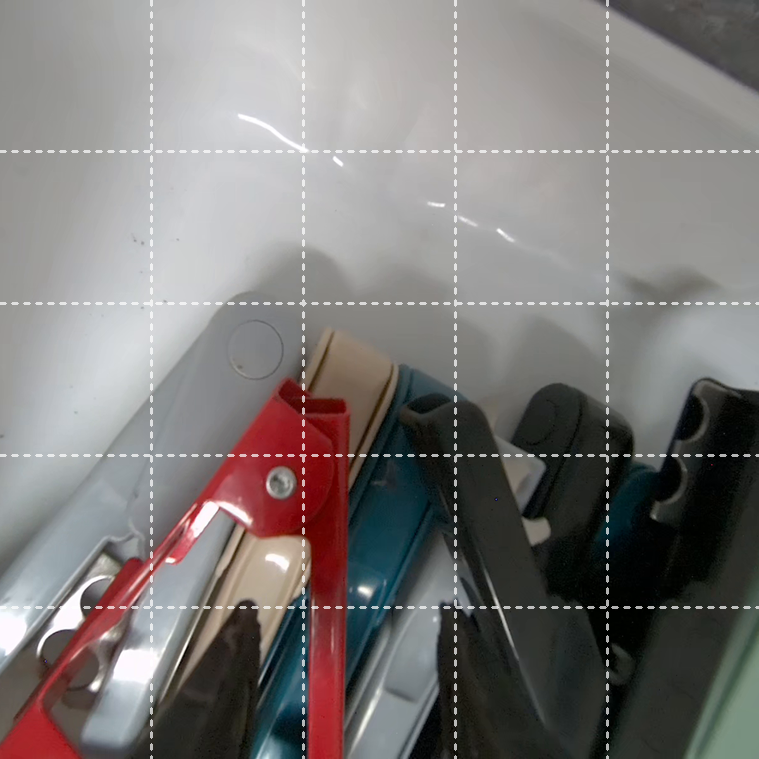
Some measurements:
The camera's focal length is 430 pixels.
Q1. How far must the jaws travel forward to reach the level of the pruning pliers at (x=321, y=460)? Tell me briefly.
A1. Looks like 2.0 cm.

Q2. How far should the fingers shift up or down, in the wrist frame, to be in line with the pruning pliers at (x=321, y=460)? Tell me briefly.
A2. Around 2.7 cm up, I think.

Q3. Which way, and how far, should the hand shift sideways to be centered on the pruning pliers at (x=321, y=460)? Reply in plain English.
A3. Roughly 0.9 cm to the left for the pruning pliers at (x=321, y=460).

